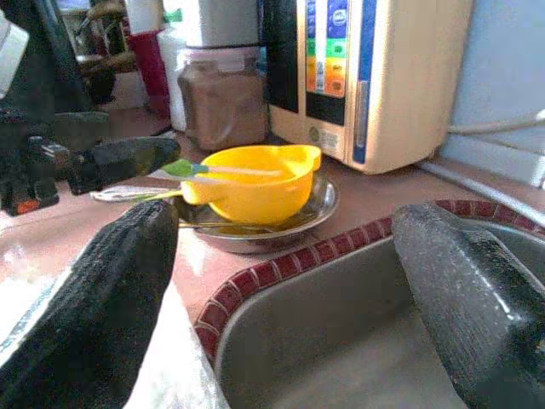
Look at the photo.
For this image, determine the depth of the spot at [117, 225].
Around 3.0 in.
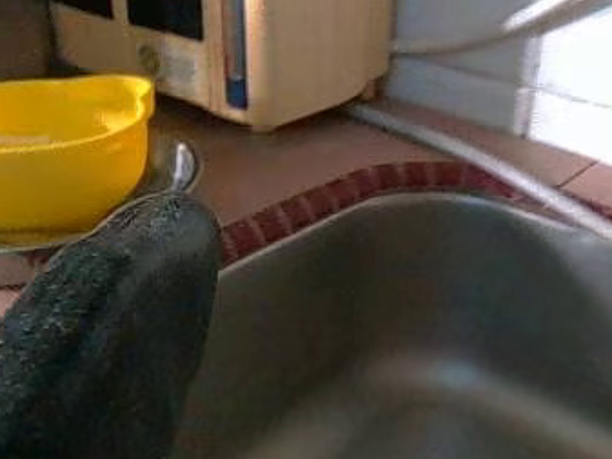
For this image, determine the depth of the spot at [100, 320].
Around 2.8 in.
